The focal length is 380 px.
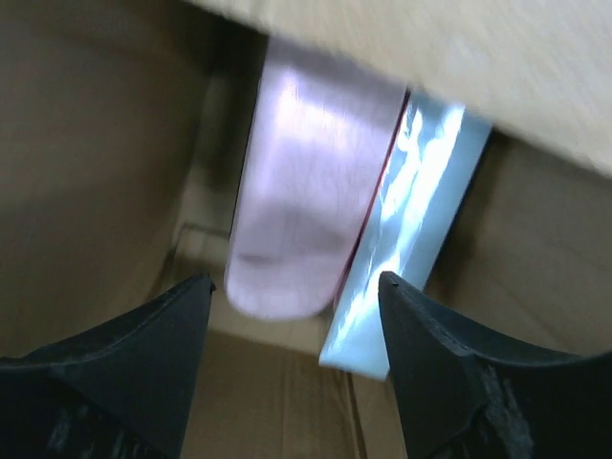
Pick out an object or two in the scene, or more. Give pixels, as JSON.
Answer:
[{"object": "pink rounded package", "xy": [306, 192]}, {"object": "pale blue shiny packet", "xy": [411, 239]}]

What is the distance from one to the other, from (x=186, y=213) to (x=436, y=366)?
0.639 ft

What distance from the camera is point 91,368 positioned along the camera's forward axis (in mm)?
69

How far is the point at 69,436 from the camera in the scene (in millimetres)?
64

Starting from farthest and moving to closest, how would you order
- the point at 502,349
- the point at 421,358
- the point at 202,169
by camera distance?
the point at 202,169 → the point at 421,358 → the point at 502,349

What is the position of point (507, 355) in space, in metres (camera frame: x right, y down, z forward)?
(0.037, 0.023, 0.069)

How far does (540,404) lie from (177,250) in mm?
231

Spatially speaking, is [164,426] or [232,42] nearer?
[164,426]

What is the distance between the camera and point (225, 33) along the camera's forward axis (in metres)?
0.209

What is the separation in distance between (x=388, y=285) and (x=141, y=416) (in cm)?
8.5

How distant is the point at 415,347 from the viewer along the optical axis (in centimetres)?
10.1

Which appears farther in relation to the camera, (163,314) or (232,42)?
(232,42)

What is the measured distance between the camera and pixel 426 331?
0.092m

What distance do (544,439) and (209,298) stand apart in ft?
0.419

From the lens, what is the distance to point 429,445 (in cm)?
9.1

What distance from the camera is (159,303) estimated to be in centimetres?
11.0

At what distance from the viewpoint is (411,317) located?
104 millimetres

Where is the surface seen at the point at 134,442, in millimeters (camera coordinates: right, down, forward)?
(-40, 48, 85)
